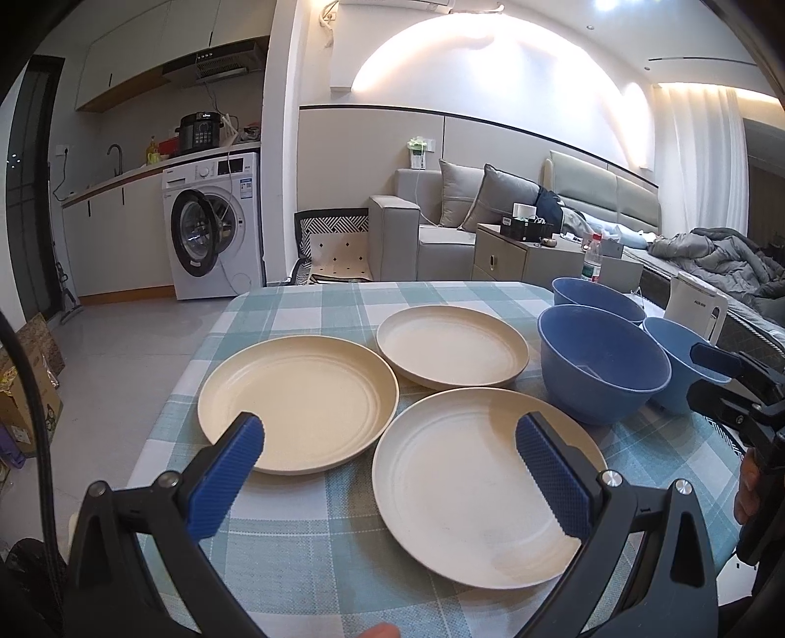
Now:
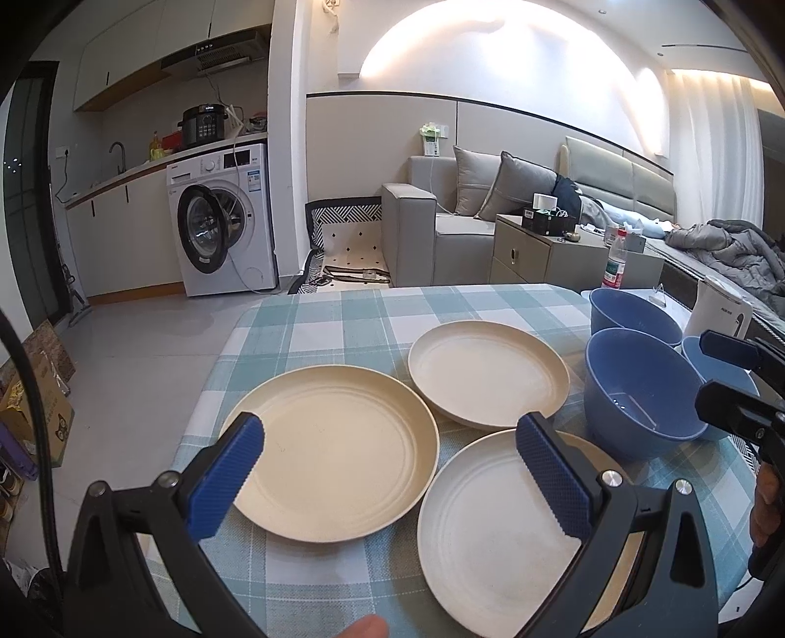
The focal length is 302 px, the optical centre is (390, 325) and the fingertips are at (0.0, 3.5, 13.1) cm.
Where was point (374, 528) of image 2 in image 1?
[332, 461]
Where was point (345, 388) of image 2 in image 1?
[317, 356]
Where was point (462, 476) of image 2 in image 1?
[419, 427]
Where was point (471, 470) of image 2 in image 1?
[428, 422]
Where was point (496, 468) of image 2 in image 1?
[453, 422]
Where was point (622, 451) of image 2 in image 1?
[582, 413]
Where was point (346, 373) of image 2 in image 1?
[319, 343]
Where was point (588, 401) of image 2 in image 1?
[546, 368]
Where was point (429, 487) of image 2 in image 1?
[385, 431]
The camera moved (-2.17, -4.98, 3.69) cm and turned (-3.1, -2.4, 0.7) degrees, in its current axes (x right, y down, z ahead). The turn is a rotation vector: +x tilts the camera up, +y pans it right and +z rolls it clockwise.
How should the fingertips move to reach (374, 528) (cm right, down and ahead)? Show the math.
Match in image 1: (332, 461)
Lens distortion: too large to triangulate
Depth: about 17.4 cm
Right of the camera: about -1.1 cm
Down from the camera: about 14.0 cm
From the fingertips = (right, down, depth) - fingertips = (-1.1, 14.0, 17.4) - (0.0, 3.5, 13.1) = (-1.1, 10.5, 4.3) cm
Between the fingers? no
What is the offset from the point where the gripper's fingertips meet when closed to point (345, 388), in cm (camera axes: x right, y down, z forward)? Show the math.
Match in image 1: (317, 356)
Lens distortion: small
Corrected for the turn = (317, 356) rotated by (3.1, 2.4, -0.7) degrees = (331, 340)
Shift in y = 340 - 388 = -48 px
Pixels from centre = 340 - 325 = 15 px
Depth = (focal length * move down - pixels from centre * move ahead) / shift = (302 * (-4.98) - 15 * 3.69) / (-48) = (-1503.96 - 55.35) / (-48) = -1559.31 / (-48) = 32.5 cm
Right of the camera: about -5.0 cm
Down from the camera: about 6.9 cm
From the fingertips = (right, down, depth) - fingertips = (-5.0, 6.9, 32.5) - (0.0, 3.5, 13.1) = (-5.0, 3.4, 19.4) cm
Between the fingers? no
